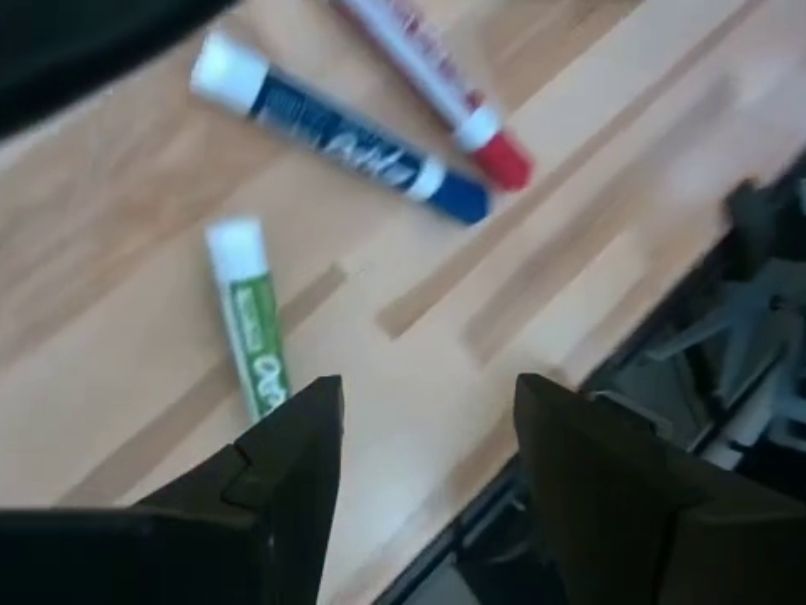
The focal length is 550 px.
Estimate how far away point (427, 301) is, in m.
0.234
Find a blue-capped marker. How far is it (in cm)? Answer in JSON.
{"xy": [346, 150], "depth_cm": 18.8}
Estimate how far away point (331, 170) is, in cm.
20.2
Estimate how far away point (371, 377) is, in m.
0.230
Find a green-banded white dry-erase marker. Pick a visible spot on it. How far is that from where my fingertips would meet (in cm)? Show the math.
Where the fingertips would meet: at (435, 402), depth: about 11.0 cm
Green-banded white dry-erase marker: at (247, 320), depth: about 18.3 cm
Forward = object depth - fingertip depth = 18.3 - 11.0 = 7.3 cm
Right of the fingertips: about -5.6 cm
Down from the fingertips: about -1.5 cm
Straight-line distance = sqrt(forward^2 + right^2 + down^2) = sqrt(7.3^2 + (-5.6)^2 + (-1.5)^2) = 9.3 cm
